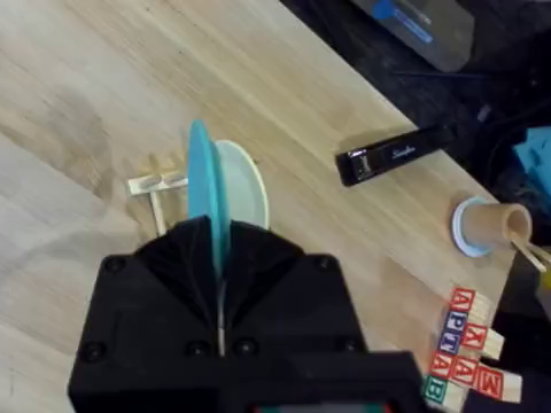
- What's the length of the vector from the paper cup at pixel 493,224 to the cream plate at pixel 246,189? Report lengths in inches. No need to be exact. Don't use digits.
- Fifteen inches
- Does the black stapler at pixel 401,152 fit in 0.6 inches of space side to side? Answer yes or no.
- No
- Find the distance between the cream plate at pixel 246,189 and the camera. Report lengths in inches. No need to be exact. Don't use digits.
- Fourteen inches
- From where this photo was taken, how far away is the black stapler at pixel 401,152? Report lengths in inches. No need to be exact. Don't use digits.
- Nineteen inches
